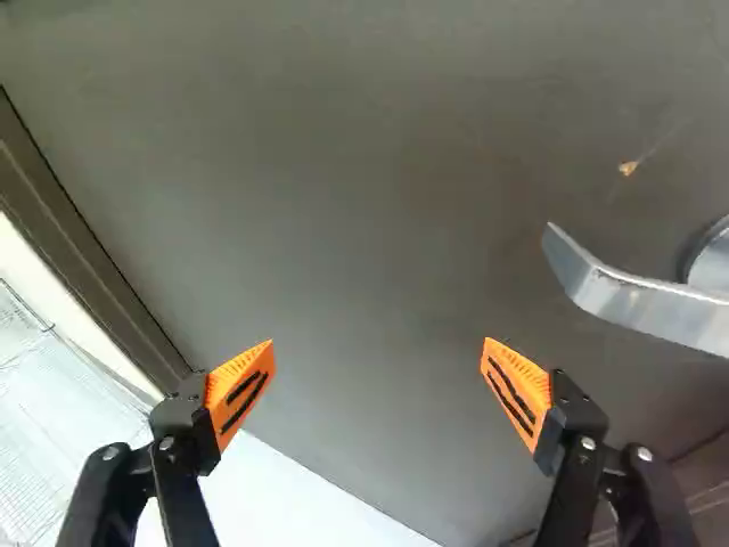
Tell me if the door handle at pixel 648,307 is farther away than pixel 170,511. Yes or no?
yes
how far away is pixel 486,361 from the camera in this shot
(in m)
0.175 meters
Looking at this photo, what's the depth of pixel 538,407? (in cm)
11.9 centimeters
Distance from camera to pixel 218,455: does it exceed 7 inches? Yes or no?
no
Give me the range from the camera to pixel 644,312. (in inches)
4.4 inches
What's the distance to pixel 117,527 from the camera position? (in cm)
8.5 centimeters
